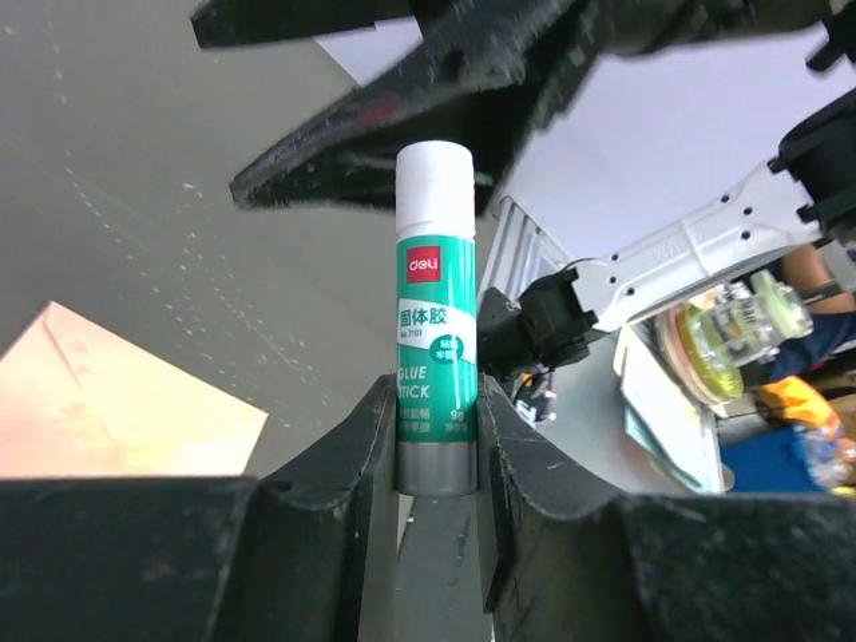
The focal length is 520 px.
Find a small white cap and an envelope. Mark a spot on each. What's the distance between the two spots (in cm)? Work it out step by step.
Small white cap: pixel (435, 177), depth ≈ 13.0 cm
Envelope: pixel (94, 407), depth ≈ 32.7 cm
Offset in the image plane ≈ 23.4 cm
Depth offset = 32.7 - 13.0 = 19.7 cm
Distance = sqrt(offset in the image plane^2 + depth offset^2) = sqrt(23.4^2 + 19.7^2) = 30.6 cm
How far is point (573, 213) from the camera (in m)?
0.83
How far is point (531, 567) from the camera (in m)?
0.06
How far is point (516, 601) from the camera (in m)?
0.07
